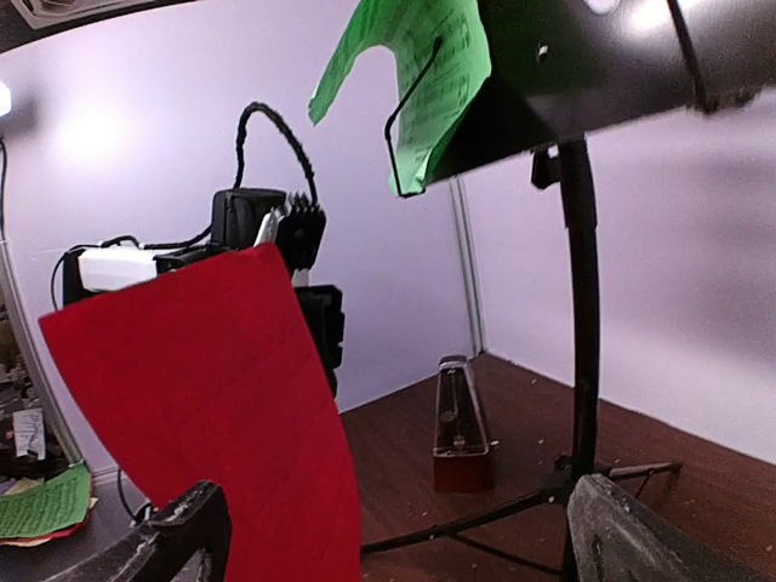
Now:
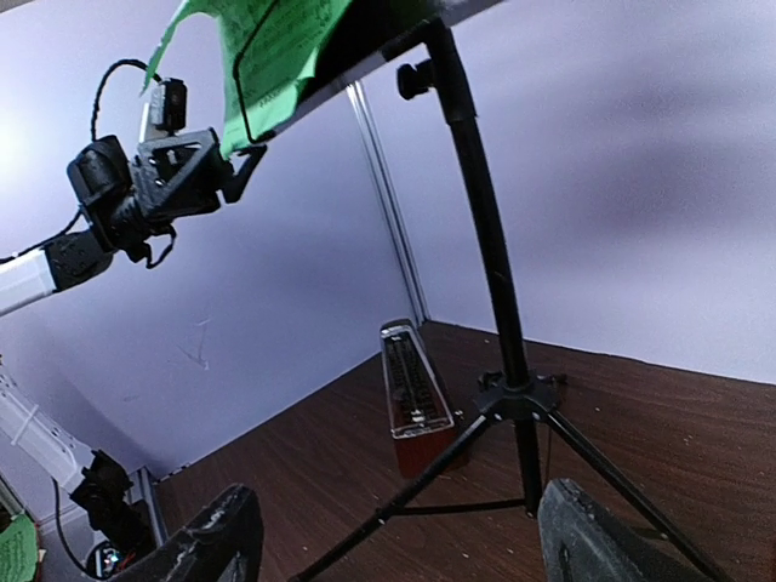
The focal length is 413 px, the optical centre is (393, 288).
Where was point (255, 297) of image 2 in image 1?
hidden
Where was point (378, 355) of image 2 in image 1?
[433, 379]
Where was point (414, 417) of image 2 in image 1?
[455, 441]
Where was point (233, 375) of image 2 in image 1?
hidden
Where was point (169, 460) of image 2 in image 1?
hidden
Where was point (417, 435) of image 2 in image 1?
[455, 456]
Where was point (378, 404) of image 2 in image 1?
[426, 422]
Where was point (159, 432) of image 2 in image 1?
hidden
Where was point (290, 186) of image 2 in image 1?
[377, 213]
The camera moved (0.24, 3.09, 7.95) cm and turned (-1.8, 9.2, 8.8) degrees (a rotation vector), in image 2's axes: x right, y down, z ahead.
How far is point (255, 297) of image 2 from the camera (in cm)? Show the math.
Same point in image 1: hidden, so can't triangulate
Depth ≈ 78.5 cm
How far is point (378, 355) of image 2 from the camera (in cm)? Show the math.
Same point in image 1: (433, 379)
Lens distortion: small
Without the rotation = (433, 379) rotated by (1.8, -9.2, -8.8) degrees = (379, 363)
Shift in y = 363 − 355 = 8 px, too small to triangulate
Depth ≈ 88.0 cm
